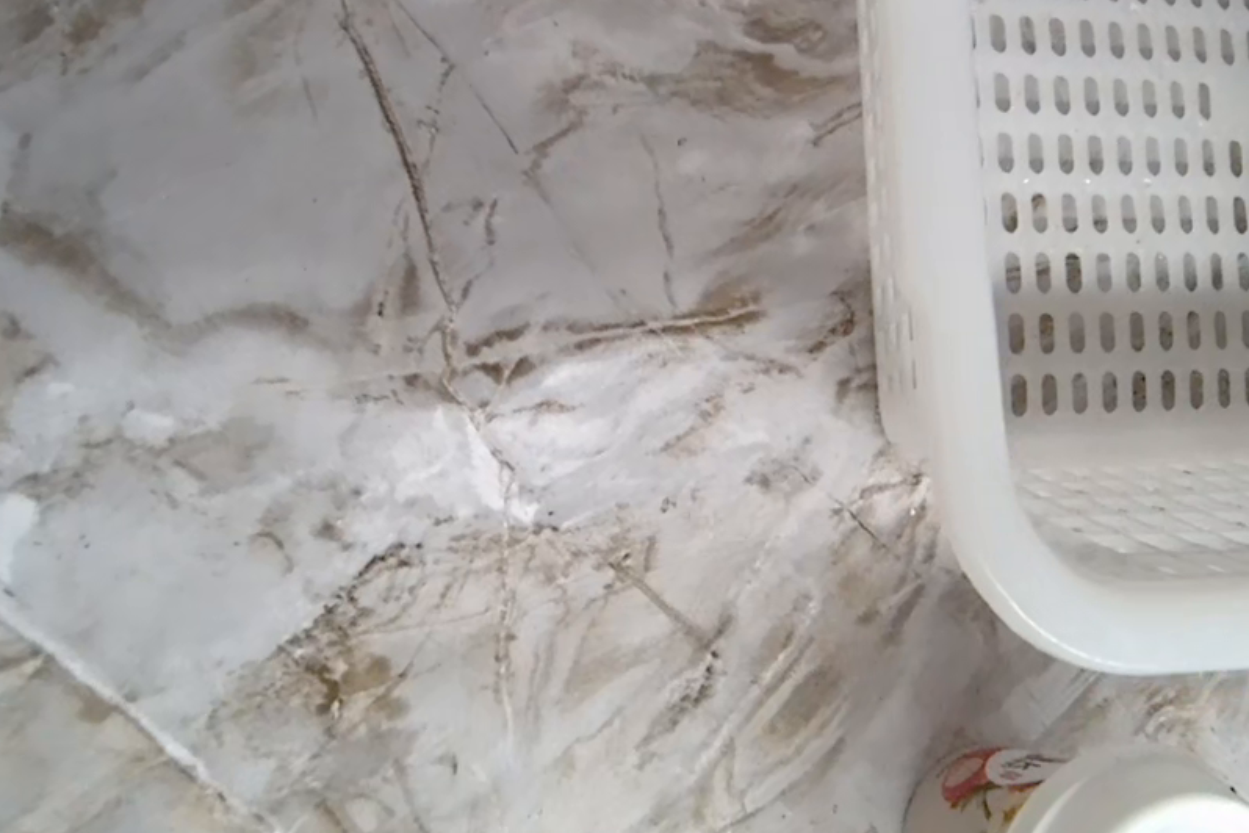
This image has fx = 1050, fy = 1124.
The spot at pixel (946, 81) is 104 mm above the table.
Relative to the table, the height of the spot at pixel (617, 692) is 0 mm.
